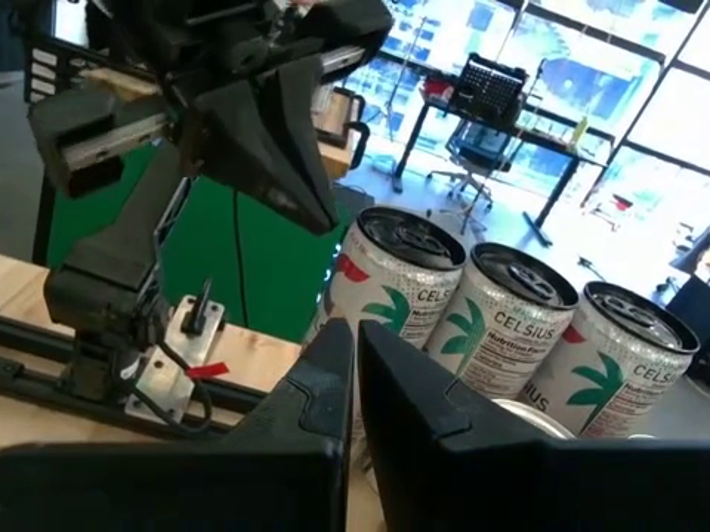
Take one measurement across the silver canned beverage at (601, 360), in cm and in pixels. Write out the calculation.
Actual size ≈ 4.9 cm
Opposite edges: (563, 337), (660, 396)
Apparent size = √((660 − 563)² + (396 − 337)²) = 114 px
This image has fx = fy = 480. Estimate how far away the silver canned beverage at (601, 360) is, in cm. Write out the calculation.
Distance from the camera = focal length × actual size / apparent size = 480 × 4.9 / 114 = 20.6 cm
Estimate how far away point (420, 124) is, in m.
3.778
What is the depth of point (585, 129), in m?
3.695
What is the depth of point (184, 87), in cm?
20.8
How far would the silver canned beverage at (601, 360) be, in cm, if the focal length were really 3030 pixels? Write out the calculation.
Distance from the camera = focal length × actual size / apparent size = 3030 × 4.9 / 114 = 130.2 cm
